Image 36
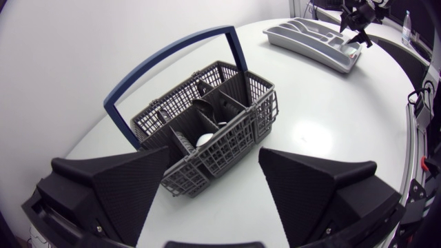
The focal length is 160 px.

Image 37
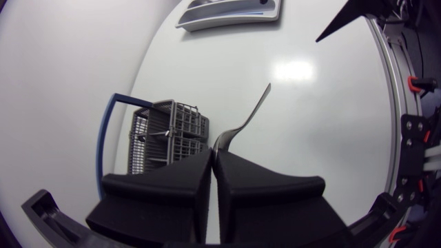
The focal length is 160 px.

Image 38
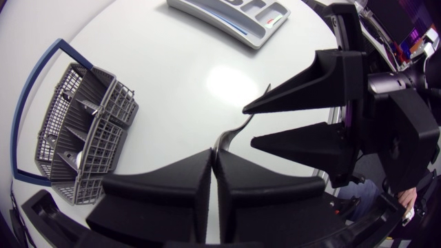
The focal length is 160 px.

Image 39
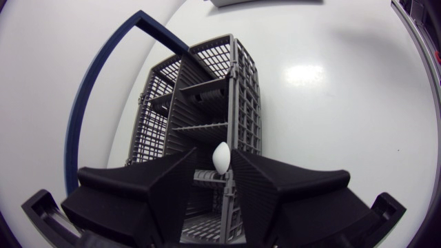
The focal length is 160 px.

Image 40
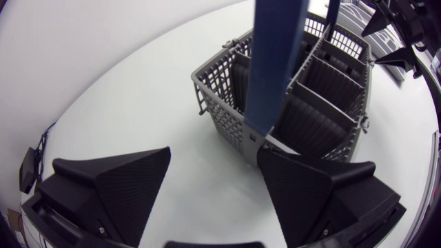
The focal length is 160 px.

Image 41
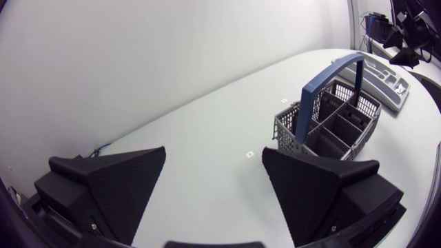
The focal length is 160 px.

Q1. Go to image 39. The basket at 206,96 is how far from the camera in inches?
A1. 7.4 inches.

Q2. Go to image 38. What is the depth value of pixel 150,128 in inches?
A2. 11.5 inches.

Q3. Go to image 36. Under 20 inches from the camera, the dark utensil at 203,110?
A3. Yes.

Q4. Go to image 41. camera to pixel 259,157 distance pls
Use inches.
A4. 13.8 inches.

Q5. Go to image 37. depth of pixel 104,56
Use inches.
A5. 20.7 inches.

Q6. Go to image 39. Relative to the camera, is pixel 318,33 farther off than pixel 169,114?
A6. Yes.

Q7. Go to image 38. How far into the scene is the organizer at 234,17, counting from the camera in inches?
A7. 15.4 inches.

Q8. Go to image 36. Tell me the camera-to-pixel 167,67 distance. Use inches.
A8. 25.1 inches.

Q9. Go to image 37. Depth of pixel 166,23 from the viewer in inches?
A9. 26.6 inches.

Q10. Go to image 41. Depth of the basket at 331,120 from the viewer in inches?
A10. 9.0 inches.

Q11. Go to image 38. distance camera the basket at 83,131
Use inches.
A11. 8.4 inches.

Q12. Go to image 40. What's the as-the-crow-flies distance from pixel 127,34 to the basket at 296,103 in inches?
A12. 18.6 inches.

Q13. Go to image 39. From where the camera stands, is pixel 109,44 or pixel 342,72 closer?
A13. Pixel 109,44.

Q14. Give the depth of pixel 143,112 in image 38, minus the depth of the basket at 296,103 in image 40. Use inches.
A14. 6.6 inches.

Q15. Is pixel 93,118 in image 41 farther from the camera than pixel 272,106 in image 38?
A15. Yes.

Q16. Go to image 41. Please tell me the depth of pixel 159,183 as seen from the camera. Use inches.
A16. 14.5 inches.

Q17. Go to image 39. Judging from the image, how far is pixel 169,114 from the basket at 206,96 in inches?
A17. 2.0 inches.

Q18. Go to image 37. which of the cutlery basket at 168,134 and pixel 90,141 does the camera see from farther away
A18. Pixel 90,141.

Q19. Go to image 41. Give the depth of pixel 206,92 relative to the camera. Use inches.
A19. 27.1 inches.

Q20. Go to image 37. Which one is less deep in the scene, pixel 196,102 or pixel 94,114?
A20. Pixel 196,102.

